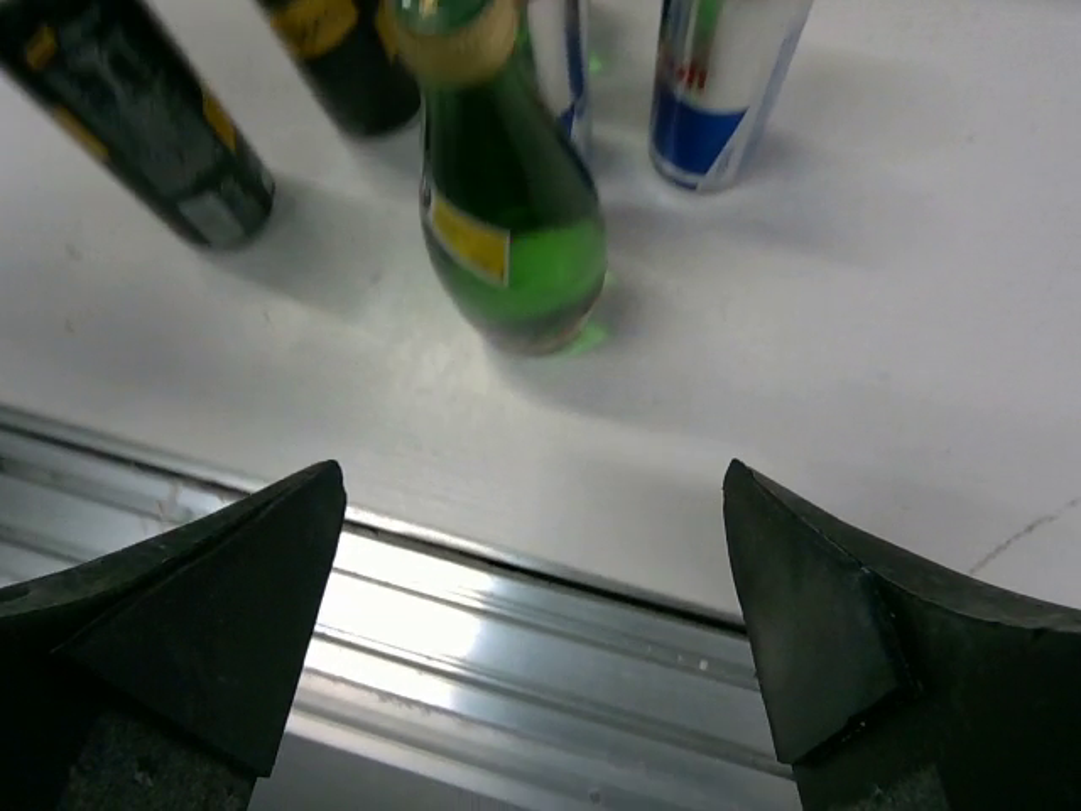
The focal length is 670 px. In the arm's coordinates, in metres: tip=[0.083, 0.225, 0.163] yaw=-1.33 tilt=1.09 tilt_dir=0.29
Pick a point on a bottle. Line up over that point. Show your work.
Bottle: pixel (512, 220)
Going straight down, the gripper lands at: (581, 513)
Offset right in the picture ~ -0.012 m
Offset up in the picture ~ 0.082 m
Picture right, in the arm's axes = (cos(yaw), sin(yaw)) = (cos(-1.33), sin(-1.33)) = (0.238, -0.971)
Picture up, in the arm's axes = (-sin(yaw), cos(yaw)) = (0.971, 0.238)
Move = offset right * picture right + offset up * picture up = -0.012 * (0.238, -0.971) + 0.082 * (0.971, 0.238) = (0.077, 0.031) m
New position = tip + move = (0.083, 0.225) + (0.077, 0.031) = (0.160, 0.256) m
Distance to move = sqrt(0.077**2 + 0.031**2) = 0.083 m
Already lined up (within 0.02 m)? 0.083 >= 0.02, so no
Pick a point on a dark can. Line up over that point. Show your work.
Dark can: pixel (98, 63)
Going straight down, the gripper lands at: (581, 513)
Offset right in the picture ~ -0.153 m
Offset up in the picture ~ 0.145 m
Picture right, in the arm's axes = (cos(yaw), sin(yaw)) = (cos(-1.33), sin(-1.33)) = (0.238, -0.971)
Picture up, in the arm's axes = (-sin(yaw), cos(yaw)) = (0.971, 0.238)
Move = offset right * picture right + offset up * picture up = -0.153 * (0.238, -0.971) + 0.145 * (0.971, 0.238) = (0.104, 0.183) m
New position = tip + move = (0.083, 0.225) + (0.104, 0.183) = (0.187, 0.408) m
Distance to move = sqrt(0.104**2 + 0.183**2) = 0.210 m
Already lined up (within 0.02 m)? 0.210 >= 0.02, so no
